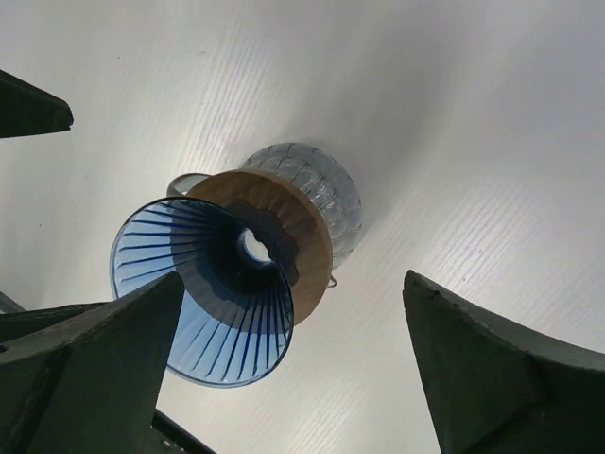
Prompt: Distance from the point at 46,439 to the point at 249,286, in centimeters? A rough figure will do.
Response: About 16cm.

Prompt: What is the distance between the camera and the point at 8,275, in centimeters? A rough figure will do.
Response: About 45cm.

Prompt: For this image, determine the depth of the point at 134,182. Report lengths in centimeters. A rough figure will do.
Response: About 35cm.

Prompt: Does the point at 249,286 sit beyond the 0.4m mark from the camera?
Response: No.

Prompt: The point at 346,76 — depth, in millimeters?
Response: About 267mm.

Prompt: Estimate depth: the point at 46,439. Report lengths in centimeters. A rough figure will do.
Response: About 7cm.

